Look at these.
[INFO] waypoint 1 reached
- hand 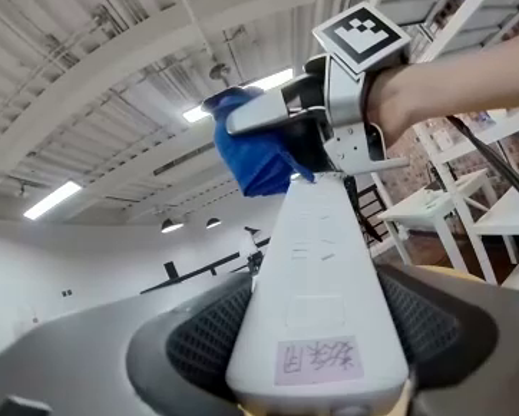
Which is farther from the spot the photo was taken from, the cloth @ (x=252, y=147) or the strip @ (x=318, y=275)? The cloth lies farther out.
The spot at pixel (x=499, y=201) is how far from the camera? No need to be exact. Around 750 mm.
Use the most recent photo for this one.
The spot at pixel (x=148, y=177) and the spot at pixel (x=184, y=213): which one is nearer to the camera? The spot at pixel (x=148, y=177) is in front.
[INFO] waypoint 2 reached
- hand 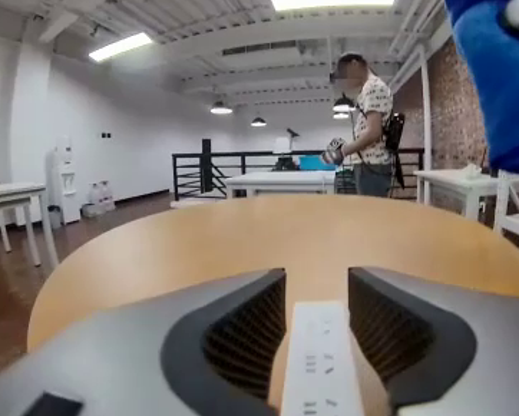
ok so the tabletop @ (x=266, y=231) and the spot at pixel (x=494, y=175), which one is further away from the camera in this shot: The more distant is the spot at pixel (x=494, y=175).
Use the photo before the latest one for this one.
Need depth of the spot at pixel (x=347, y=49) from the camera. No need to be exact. Around 126 mm.
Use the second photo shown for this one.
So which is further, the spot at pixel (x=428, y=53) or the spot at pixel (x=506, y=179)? the spot at pixel (x=428, y=53)
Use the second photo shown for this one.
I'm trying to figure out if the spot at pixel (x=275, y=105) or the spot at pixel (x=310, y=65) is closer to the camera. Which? The spot at pixel (x=310, y=65) sits closer.
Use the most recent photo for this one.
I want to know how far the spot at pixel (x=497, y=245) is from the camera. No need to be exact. About 297 mm.
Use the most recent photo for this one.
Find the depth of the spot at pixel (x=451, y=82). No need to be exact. It's roughly 1618 mm from the lens.
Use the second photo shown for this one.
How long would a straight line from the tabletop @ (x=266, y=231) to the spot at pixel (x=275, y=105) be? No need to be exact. I'd say 4347 mm.
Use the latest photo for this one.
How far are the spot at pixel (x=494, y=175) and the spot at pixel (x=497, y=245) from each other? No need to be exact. roughly 1090 mm
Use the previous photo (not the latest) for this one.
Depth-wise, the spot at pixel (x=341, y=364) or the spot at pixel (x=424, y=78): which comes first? The spot at pixel (x=341, y=364).
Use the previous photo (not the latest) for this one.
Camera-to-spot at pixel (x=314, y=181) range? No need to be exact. Roughly 190 mm.
